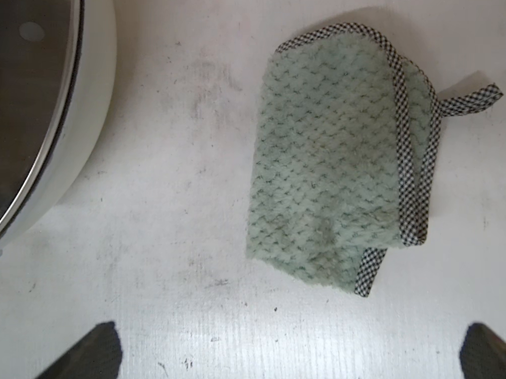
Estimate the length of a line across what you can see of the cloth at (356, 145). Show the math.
True size ≈ 14.5 cm
Endpoints: (300, 279), (397, 50)
Size in pixels = √((397 − 300)² + (279 − 50)²) = 249 px
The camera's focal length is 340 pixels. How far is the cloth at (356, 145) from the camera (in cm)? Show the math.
Depth = focal length × true size ÷ size in pixels = 340 × 14.5 ÷ 249 = 19.8 cm
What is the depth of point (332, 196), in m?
0.21
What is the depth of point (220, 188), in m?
0.25
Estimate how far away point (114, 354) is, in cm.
9.5
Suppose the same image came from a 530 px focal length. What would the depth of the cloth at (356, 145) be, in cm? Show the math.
Depth = focal length × true size ÷ size in pixels = 530 × 14.5 ÷ 249 = 30.9 cm
